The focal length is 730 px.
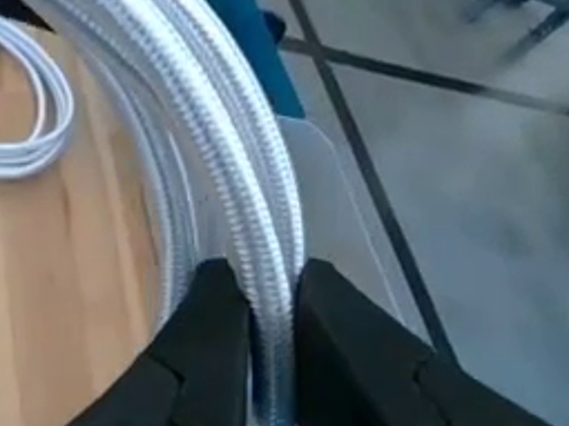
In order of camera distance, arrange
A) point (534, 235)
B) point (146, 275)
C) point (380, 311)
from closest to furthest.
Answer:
point (380, 311)
point (146, 275)
point (534, 235)

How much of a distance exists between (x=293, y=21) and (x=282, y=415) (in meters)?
2.544

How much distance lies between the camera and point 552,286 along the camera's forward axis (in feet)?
8.428

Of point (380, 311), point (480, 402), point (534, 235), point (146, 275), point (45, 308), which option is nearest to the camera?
point (480, 402)

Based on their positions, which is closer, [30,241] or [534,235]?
[30,241]

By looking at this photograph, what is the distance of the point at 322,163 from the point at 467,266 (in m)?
1.840

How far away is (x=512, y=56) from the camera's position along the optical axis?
349.2cm

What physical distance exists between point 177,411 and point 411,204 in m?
2.323

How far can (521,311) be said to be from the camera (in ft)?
7.796

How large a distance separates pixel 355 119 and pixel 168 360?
2.383 meters

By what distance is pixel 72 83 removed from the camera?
558 millimetres

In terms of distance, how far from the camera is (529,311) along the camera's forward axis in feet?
7.906

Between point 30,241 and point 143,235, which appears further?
point 143,235

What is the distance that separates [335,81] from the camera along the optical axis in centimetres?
248.1

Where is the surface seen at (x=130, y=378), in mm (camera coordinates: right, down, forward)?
(-15, 16, 69)

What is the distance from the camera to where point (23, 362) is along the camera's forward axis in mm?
421

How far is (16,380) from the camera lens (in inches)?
16.26

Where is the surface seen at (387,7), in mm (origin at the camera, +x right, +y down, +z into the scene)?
(418, -855, 3032)

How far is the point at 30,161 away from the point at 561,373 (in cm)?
215.2

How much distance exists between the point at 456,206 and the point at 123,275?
2.110 meters

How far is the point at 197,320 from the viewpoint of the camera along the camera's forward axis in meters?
0.084

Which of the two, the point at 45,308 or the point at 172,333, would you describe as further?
the point at 45,308

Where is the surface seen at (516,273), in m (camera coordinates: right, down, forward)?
(0.750, 0.193, 2.491)
